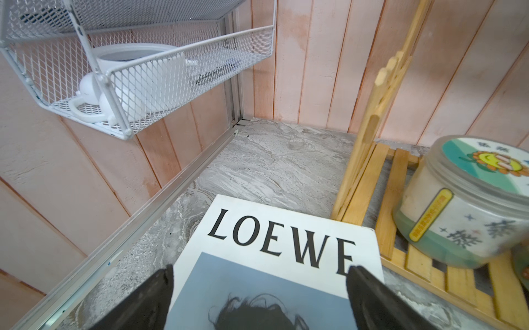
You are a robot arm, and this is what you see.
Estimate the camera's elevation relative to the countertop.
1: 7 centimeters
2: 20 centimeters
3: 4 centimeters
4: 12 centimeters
2
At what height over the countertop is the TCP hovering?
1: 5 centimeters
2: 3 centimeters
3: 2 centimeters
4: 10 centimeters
4
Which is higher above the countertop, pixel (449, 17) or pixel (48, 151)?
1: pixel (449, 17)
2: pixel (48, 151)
1
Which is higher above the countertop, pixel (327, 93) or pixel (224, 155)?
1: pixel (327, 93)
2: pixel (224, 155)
1
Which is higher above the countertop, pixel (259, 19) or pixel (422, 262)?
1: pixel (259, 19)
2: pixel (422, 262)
1
